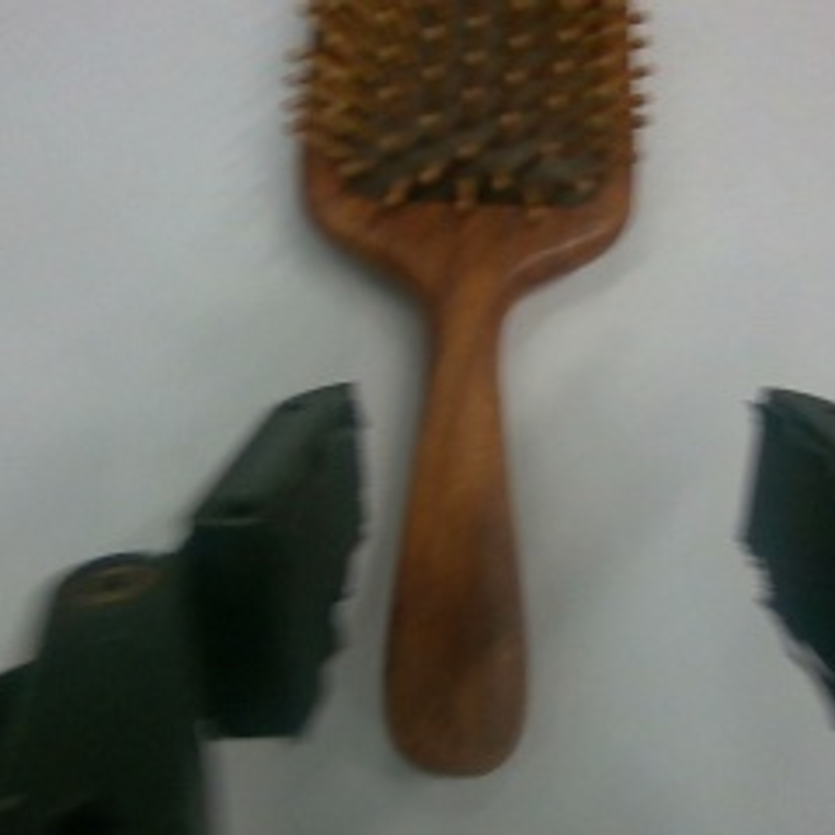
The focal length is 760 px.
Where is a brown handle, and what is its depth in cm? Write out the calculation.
Pixel: (457, 652)
Opposite edges: (455, 290), (455, 774)
Apparent size = 774 − 290 = 484 px
Real size ≈ 10.4 cm
Depth = focal length × real size / apparent size = 760 × 10.4 / 484 = 16.3 cm
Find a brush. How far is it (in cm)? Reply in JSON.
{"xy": [467, 102], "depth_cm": 18.0}
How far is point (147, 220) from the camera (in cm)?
19.3
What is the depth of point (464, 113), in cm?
18.1
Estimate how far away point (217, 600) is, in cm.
7.3
